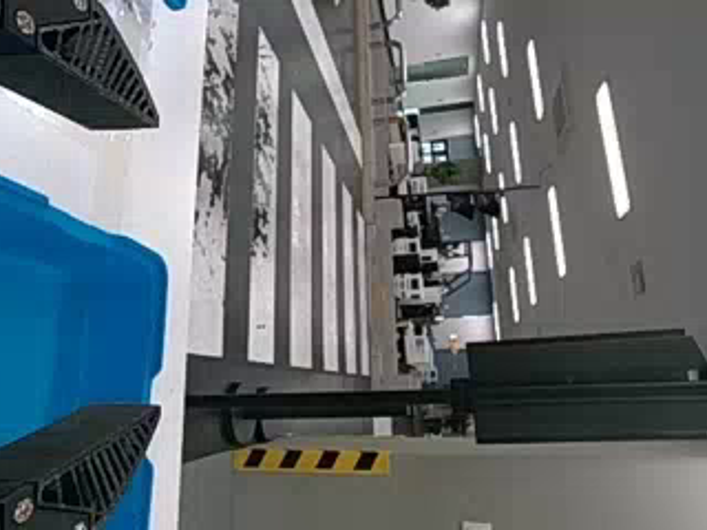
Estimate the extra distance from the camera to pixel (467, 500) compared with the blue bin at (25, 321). Around 5.9 ft, I think.
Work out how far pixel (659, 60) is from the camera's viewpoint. About 11.4 ft from the camera.
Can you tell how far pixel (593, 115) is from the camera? Estimated at 15.3 ft.
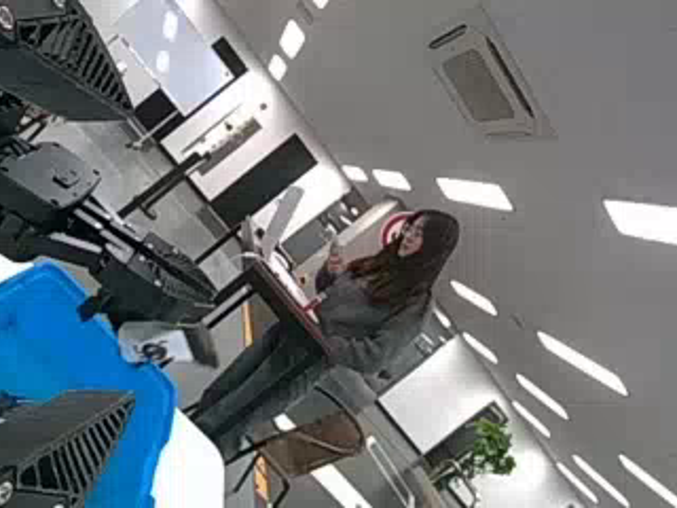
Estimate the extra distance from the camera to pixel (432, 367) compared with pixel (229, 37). Around 4.2 ft, I think.
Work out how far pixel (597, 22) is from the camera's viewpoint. About 7.0 ft from the camera.
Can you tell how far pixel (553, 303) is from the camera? Estimated at 15.0 ft.
